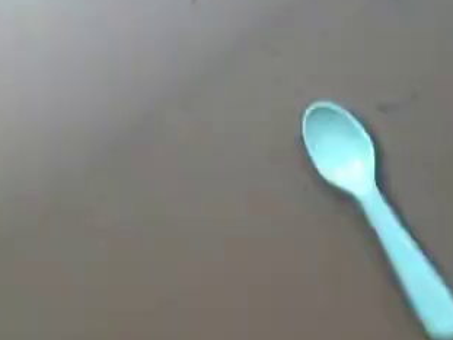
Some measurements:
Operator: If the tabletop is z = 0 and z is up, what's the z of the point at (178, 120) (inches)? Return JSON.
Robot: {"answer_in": 0.0}
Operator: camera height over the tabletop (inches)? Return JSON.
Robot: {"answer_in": 12.5}
